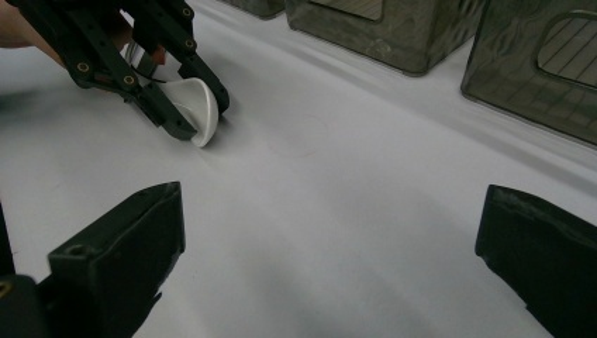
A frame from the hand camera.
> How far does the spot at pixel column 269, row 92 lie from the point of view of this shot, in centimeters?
Approximately 23.3 centimeters
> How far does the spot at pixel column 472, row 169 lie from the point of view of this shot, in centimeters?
Approximately 16.2 centimeters
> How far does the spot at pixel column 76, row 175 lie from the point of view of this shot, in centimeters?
Approximately 20.6 centimeters
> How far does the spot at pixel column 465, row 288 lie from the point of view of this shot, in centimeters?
Approximately 12.5 centimeters
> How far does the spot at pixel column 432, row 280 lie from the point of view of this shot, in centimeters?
Approximately 12.9 centimeters
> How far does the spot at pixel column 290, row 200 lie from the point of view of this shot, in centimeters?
Approximately 16.7 centimeters
